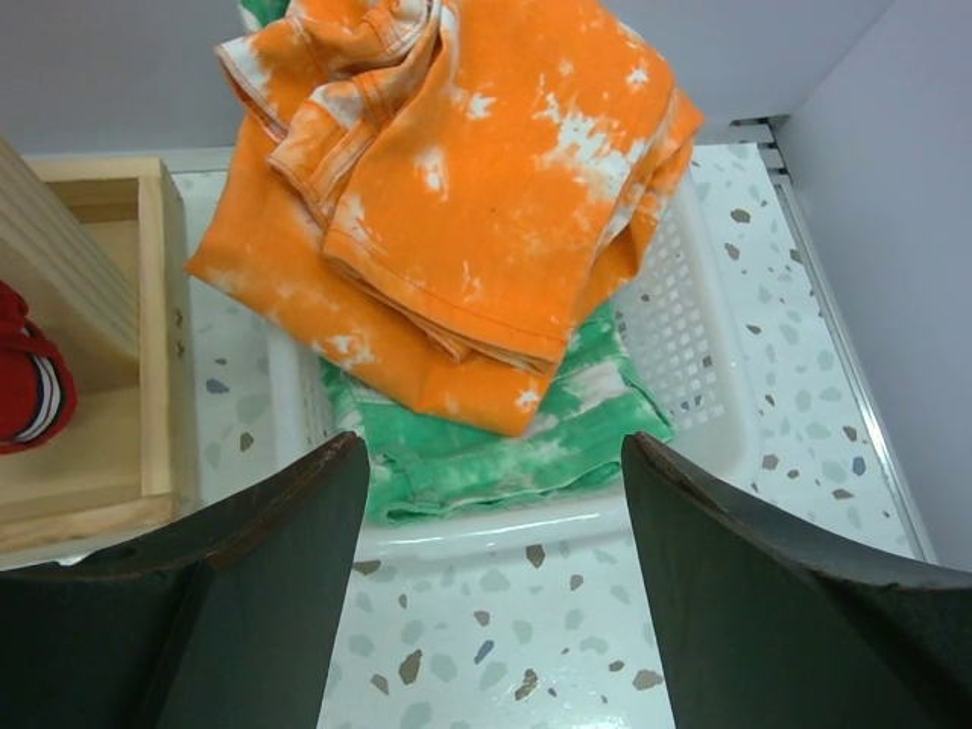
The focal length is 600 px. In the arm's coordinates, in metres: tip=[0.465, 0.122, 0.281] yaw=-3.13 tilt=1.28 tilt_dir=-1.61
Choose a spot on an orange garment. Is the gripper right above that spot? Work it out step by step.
Orange garment: pixel (457, 167)
Where the gripper would land: (445, 534)
Error right in the picture ≈ -0.003 m
Error up in the picture ≈ 0.197 m
Picture right, in the arm's axes = (cos(yaw), sin(yaw)) = (cos(-3.13), sin(-3.13)) = (-1.000, -0.012)
Picture up, in the arm's axes = (-sin(yaw), cos(yaw)) = (0.012, -1.000)
Move = error right * picture right + error up * picture up = -0.003 * (-1.000, -0.012) + 0.197 * (0.012, -1.000) = (0.005, -0.197) m
Goal = tip + move = (0.465, 0.122) + (0.005, -0.197) = (0.470, -0.075) m
Distance to move = sqrt(0.005^2 + (-0.197)^2) = 0.197 m
Lined up (within 0.02 m)? 0.197 >= 0.02, so no
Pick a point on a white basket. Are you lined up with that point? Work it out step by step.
White basket: pixel (676, 325)
Where the gripper would land: (445, 534)
Error right in the picture ≈ 0.150 m
Error up in the picture ≈ 0.140 m
Picture right, in the arm's axes = (cos(yaw), sin(yaw)) = (cos(-3.13), sin(-3.13)) = (-1.000, -0.012)
Picture up, in the arm's axes = (-sin(yaw), cos(yaw)) = (0.012, -1.000)
Move = error right * picture right + error up * picture up = 0.150 * (-1.000, -0.012) + 0.140 * (0.012, -1.000) = (-0.148, -0.142) m
Goal = tip + move = (0.465, 0.122) + (-0.148, -0.142) = (0.317, -0.020) m
Distance to move = sqrt((-0.148)^2 + (-0.142)^2) = 0.205 m
Lined up (within 0.02 m)? 0.205 >= 0.02, so no
